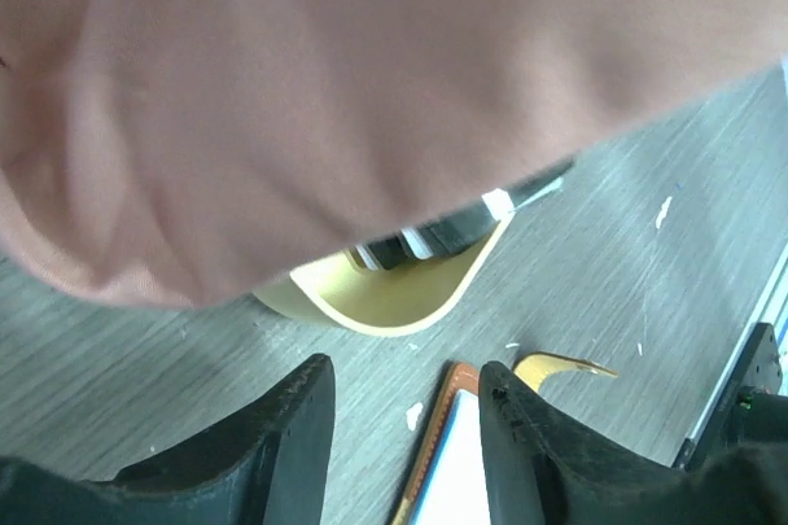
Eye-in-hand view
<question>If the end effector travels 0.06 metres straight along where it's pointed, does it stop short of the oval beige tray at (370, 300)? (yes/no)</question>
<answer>No</answer>
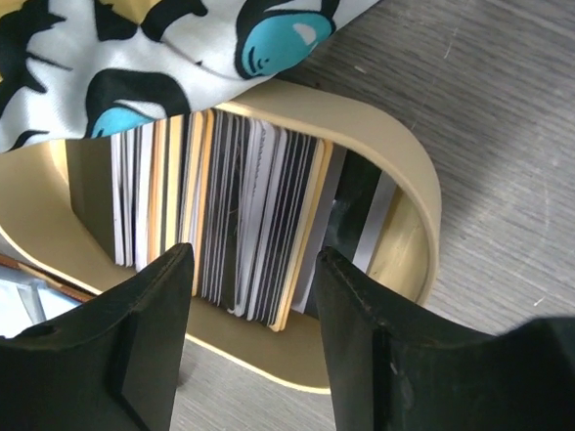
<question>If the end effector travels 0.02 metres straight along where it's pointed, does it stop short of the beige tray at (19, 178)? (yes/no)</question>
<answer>Yes</answer>
